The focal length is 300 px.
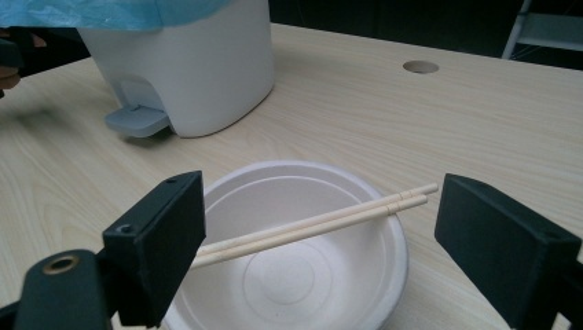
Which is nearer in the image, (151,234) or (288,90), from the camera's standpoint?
(151,234)

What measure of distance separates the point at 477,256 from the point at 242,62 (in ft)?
0.951

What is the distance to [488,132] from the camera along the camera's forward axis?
294 millimetres

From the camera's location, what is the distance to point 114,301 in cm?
6.4

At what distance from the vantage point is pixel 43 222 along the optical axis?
9.68 inches

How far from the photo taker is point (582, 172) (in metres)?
0.244

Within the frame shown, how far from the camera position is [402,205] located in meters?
0.167

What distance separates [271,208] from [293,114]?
0.527 feet

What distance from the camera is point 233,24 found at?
288 mm

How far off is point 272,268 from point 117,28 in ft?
0.716

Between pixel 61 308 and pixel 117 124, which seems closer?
pixel 61 308

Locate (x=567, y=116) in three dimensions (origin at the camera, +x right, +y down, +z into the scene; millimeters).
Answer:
(286, -50, 308)

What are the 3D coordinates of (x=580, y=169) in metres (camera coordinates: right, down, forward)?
(0.240, 0.004, 0.247)

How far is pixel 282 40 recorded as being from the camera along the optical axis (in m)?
0.569

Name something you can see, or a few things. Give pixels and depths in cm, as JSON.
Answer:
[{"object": "white bowl", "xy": [303, 274], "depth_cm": 19.2}]

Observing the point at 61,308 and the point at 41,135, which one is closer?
the point at 61,308

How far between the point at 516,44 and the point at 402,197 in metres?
2.019

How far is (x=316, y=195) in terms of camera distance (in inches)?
8.20
